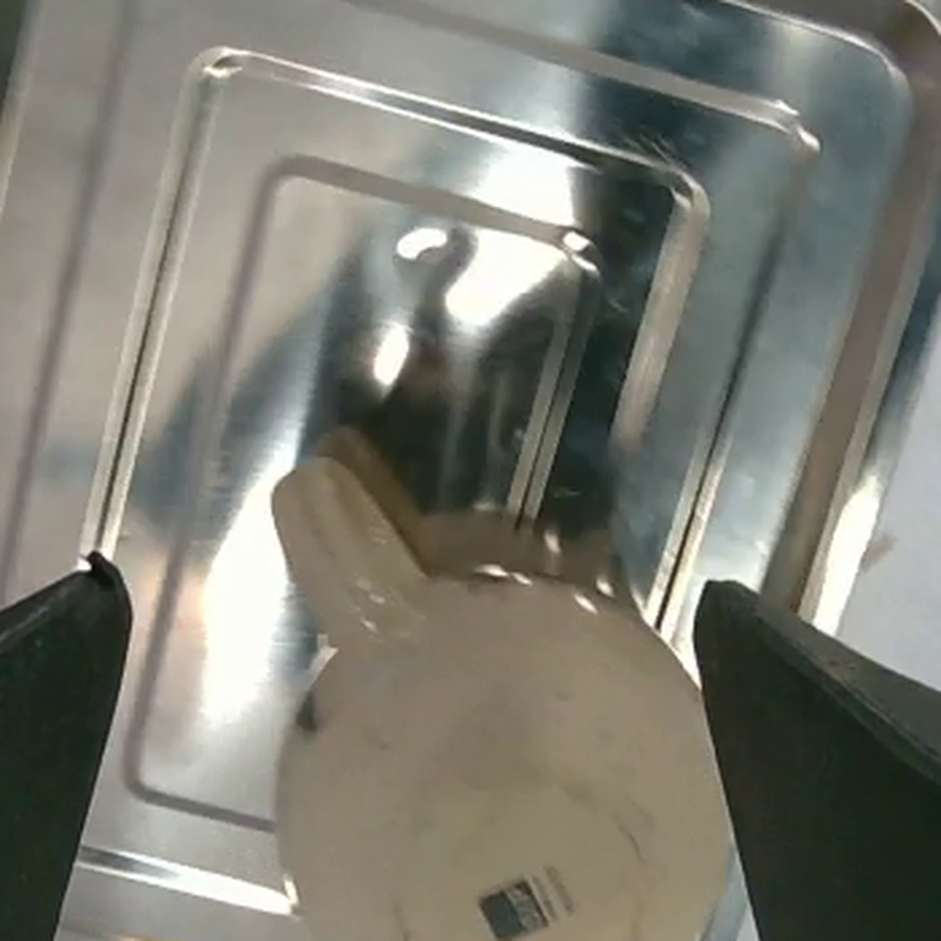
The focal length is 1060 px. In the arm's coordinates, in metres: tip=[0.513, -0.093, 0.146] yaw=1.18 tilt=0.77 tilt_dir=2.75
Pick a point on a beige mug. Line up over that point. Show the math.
Beige mug: at (509, 848)
Going straight down, the gripper lands at: (428, 487)
Gap right in the image ≈ 0.018 m
Gap up in the image ≈ -0.059 m
Image right, in the arm's axes = (cos(yaw), sin(yaw)) = (cos(1.18), sin(1.18)) = (0.381, 0.925)
Image up, in the arm's axes = (-sin(yaw), cos(yaw)) = (-0.925, 0.381)
Move = gap right × image right + gap up × image up = 0.018 × (0.381, 0.925) + (-0.059) × (-0.925, 0.381) = (0.061, -0.006) m
Goal = tip + move = (0.513, -0.093) + (0.061, -0.006) = (0.574, -0.099) m
Length of the move = √(0.061² + (-0.006)²) = 0.061 m
Lined up before the move (within 0.02 m)? 0.061 ≥ 0.02, so no
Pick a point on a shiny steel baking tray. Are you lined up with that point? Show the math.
Shiny steel baking tray: at (539, 168)
Going straight down, the gripper lands at: (428, 487)
Gap right in the image ≈ 0.028 m
Gap up in the image ≈ 0.082 m
Image right, in the arm's axes = (cos(yaw), sin(yaw)) = (cos(1.18), sin(1.18)) = (0.381, 0.925)
Image up, in the arm's axes = (-sin(yaw), cos(yaw)) = (-0.925, 0.381)
Move = gap right × image right + gap up × image up = 0.028 × (0.381, 0.925) + 0.082 × (-0.925, 0.381) = (-0.065, 0.057) m
Goal = tip + move = (0.513, -0.093) + (-0.065, 0.057) = (0.448, -0.036) m
Length of the move = √((-0.065)² + 0.057²) = 0.086 m
Lined up (within 0.02 m)? 0.086 ≥ 0.02, so no
